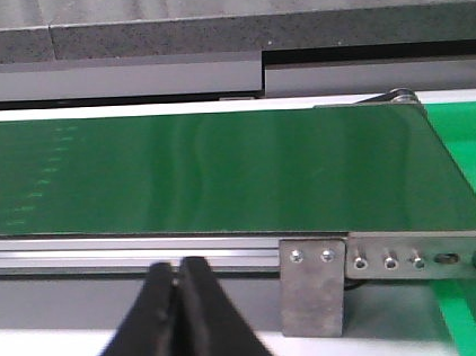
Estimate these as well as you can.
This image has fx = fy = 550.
[request] If the gripper stays where it is, which is closer to its fingertips, the metal bracket at (380, 258) or the belt at (156, 176)?
[reply] the metal bracket
[request] Taking the belt at (156, 176) as the fixed target, in which direction, right or left, must the silver side rail at (43, 254) travel within the frame?
[reply] right
[request] is the belt at (156, 176) down or up from the silver side rail at (43, 254) in the frame
[reply] up
[request] Does a forward translation of 7.9 cm carry the gripper's fingertips past the point level with the silver side rail at (43, 254)? (yes/no)
[reply] no
